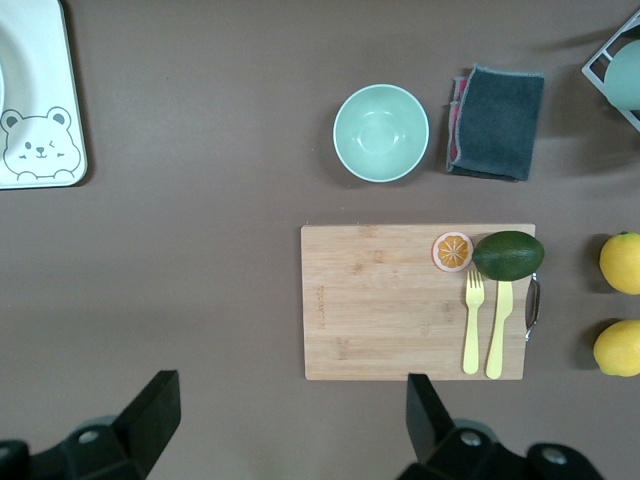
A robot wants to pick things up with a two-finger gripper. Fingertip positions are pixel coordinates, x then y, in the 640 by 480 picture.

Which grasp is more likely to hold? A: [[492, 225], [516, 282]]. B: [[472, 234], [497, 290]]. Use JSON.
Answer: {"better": "A", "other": "slips"}

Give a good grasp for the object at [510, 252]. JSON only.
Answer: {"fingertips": [[502, 223], [508, 284]]}

